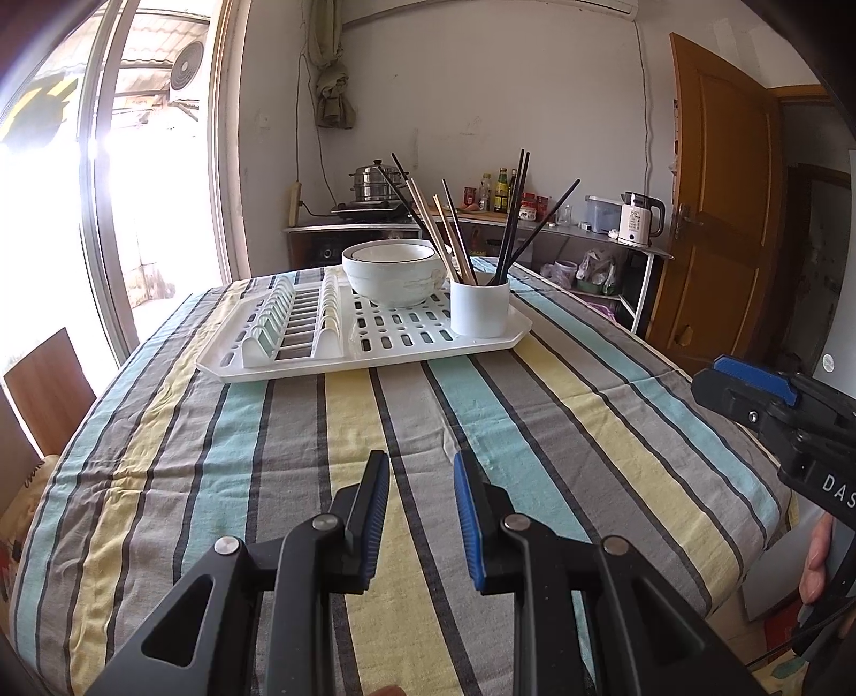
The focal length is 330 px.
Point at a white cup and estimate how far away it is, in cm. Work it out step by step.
Location: (480, 308)
Edges: (450, 305), (509, 305)
Apparent size = 509 - 450 = 59 px
Actual size: about 6.6 cm
Depth = focal length * actual size / apparent size = 330 * 6.6 / 59 = 36.9 cm
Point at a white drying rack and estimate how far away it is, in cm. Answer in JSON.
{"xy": [287, 330], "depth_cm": 39.4}
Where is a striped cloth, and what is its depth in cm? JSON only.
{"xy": [595, 438], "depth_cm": 24.4}
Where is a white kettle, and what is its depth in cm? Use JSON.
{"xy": [634, 228], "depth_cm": 108.7}
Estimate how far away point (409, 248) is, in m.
0.48
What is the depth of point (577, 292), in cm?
154.4
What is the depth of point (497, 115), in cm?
132.2
